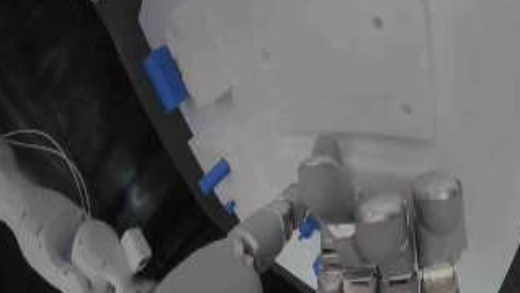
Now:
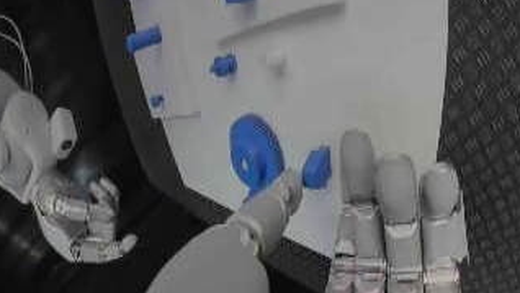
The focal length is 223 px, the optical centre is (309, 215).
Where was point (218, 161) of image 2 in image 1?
[297, 257]
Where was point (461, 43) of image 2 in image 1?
[510, 288]
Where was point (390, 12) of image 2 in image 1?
[461, 263]
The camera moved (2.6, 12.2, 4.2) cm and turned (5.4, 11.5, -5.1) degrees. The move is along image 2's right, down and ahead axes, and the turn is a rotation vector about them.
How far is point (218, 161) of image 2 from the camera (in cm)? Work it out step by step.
In image 1: (297, 257)
Lens distortion: too large to triangulate
Estimated depth: about 25.0 cm
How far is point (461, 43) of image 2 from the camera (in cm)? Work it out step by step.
In image 1: (510, 288)
Lens distortion: too large to triangulate
Estimated depth: about 7.8 cm
